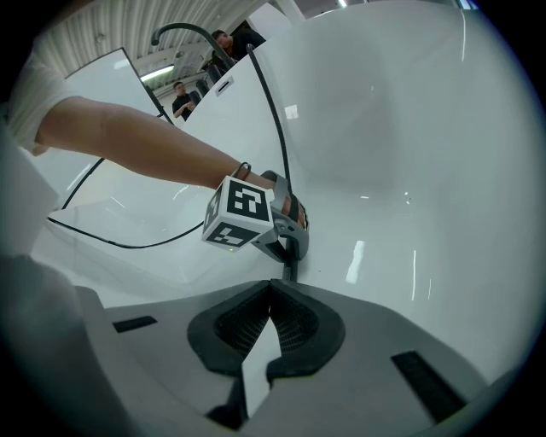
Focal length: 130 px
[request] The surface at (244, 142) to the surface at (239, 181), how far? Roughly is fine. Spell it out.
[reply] Thirty-six centimetres
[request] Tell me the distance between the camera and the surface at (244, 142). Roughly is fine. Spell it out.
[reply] Forty-four centimetres
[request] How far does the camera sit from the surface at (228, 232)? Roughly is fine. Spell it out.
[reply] Fifteen centimetres
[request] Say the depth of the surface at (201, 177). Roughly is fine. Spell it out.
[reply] Eighteen centimetres
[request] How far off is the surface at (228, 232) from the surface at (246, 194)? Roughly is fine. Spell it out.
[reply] Five centimetres
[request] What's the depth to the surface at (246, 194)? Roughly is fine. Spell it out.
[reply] Sixteen centimetres
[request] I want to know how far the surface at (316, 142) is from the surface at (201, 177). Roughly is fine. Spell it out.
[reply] Thirty-one centimetres
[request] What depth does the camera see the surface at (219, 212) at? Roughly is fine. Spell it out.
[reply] Thirteen centimetres
